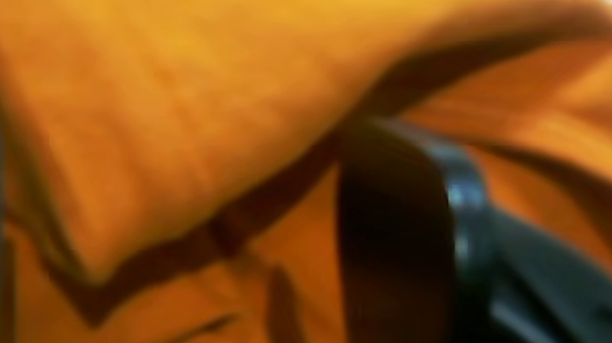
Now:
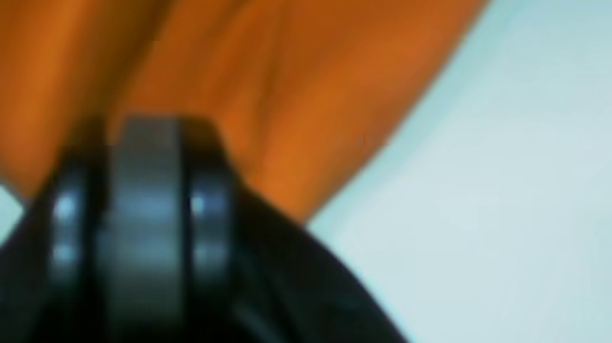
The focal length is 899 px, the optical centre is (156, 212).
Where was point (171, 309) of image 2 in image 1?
moved
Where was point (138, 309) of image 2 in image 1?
moved
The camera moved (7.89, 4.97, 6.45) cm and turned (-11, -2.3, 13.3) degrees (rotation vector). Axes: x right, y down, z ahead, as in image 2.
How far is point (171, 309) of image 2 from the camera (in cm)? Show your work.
Same point in image 1: it moved, so can't triangulate
Estimated depth ≈ 9.1 cm
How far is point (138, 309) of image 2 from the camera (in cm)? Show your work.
Same point in image 1: it moved, so can't triangulate
Estimated depth ≈ 9.1 cm
